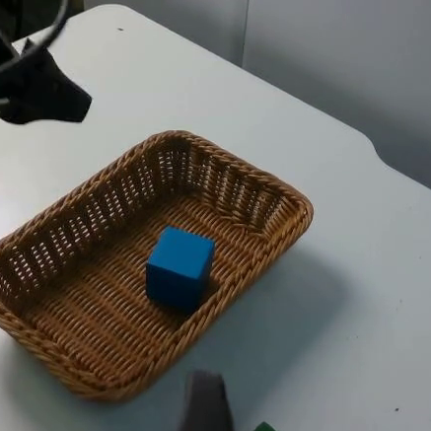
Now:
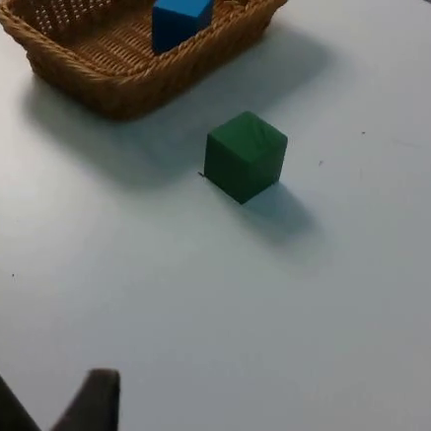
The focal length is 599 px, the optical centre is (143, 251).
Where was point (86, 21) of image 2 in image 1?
[71, 260]
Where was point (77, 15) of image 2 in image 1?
[61, 254]
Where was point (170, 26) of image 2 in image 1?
[166, 281]
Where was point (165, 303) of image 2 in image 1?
out of view
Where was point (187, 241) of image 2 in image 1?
out of view
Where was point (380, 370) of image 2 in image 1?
out of view
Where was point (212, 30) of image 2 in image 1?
[216, 300]
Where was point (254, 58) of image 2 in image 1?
[263, 294]
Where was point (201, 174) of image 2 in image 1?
out of view
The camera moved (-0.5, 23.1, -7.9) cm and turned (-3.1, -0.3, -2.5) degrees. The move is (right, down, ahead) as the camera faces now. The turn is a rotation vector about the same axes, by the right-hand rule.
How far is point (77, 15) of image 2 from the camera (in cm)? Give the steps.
Match in image 1: (61, 254)
Lens distortion: small
Corrected for the turn = (61, 254) rotated by (3.1, 0.3, 2.5) degrees = (65, 218)
Parallax in y = 218 - 15 = 203 px
Pixels from centre = 218 - 251 = -33 px
Depth = (focal length × move down - pixels from centre × move ahead) / parallax = (599 × 23.1 - (-33) × (-7.9)) / 203 = (13836.9 - 260.7) / 203 = 13576.2 / 203 = 66.9 cm
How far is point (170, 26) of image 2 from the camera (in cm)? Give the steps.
Match in image 1: (166, 281)
Lens distortion: small
Corrected for the turn = (166, 281) rotated by (3.1, 0.3, 2.5) degrees = (168, 250)
Parallax in y = 250 - 26 = 224 px
Pixels from centre = 250 - 251 = -1 px
Depth = (focal length × move down - pixels from centre × move ahead) / parallax = (599 × 23.1 - (-1) × (-7.9)) / 224 = (13836.9 - 7.9) / 224 = 13829 / 224 = 61.7 cm
